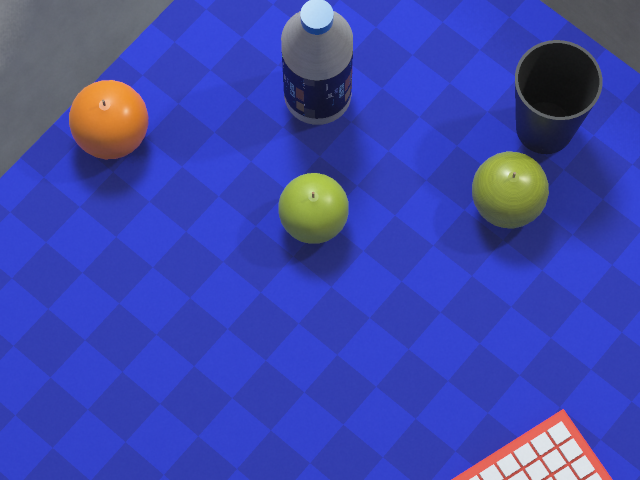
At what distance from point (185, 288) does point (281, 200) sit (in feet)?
0.42

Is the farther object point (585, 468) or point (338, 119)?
point (338, 119)

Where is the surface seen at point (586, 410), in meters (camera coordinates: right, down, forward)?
(0.251, 0.161, 1.704)

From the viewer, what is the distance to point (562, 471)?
166.7 centimetres

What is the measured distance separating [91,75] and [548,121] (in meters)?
1.02

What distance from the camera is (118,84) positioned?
5.747ft

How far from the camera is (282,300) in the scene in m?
1.74

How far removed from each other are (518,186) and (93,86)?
0.42 metres

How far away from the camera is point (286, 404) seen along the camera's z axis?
1.71m

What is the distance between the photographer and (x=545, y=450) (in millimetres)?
1674

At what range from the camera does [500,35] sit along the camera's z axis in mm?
1835

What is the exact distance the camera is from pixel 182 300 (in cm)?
174.2

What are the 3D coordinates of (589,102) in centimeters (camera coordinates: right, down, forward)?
(25.7, -13.1, 172.3)

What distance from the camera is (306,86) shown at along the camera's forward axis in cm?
172.0

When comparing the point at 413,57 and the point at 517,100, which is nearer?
the point at 517,100

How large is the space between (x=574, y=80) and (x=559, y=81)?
20 mm

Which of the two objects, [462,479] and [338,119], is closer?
[462,479]
